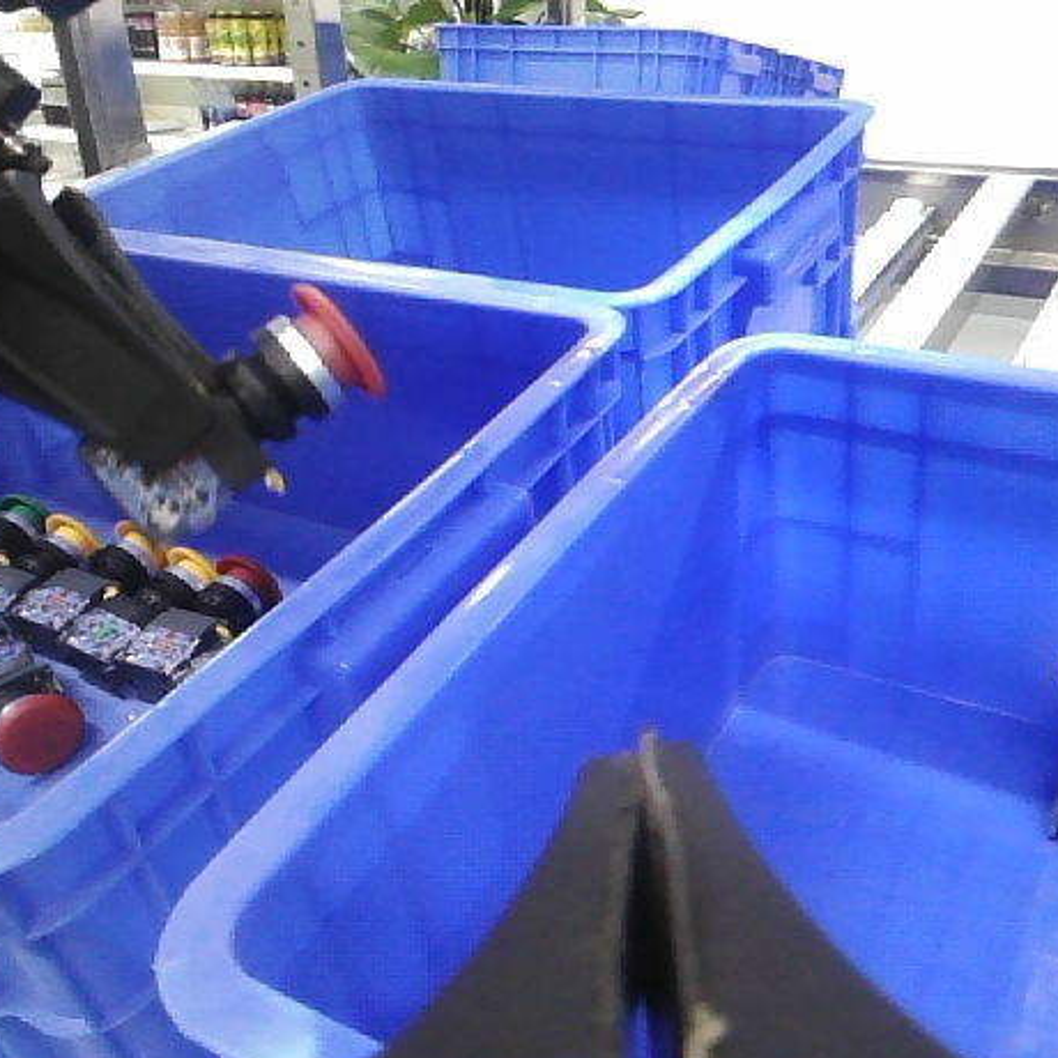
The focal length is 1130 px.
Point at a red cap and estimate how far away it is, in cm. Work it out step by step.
Pixel: (37, 734)
Endpoints: (37, 695), (37, 773)
Size in the image = 773 − 695 = 78 px
Actual size ≈ 3.5 cm
Depth = focal length × actual size / size in the image = 1130 × 3.5 / 78 = 50.7 cm
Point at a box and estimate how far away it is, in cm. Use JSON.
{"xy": [698, 217], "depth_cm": 78.5}
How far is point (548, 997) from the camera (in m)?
0.07
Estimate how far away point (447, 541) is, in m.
0.38
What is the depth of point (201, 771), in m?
0.31
